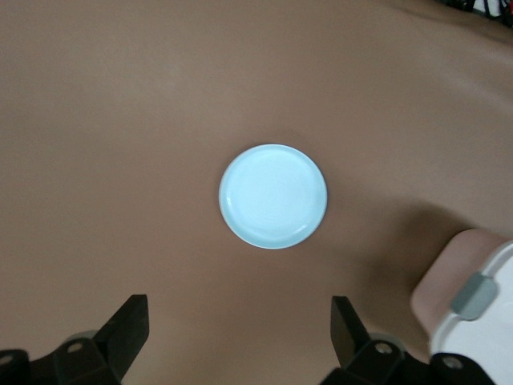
[request] What is the current distance between the fingertips and the light blue plate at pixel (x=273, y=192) in inches? Answer in JSON.
[reply] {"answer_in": 16}
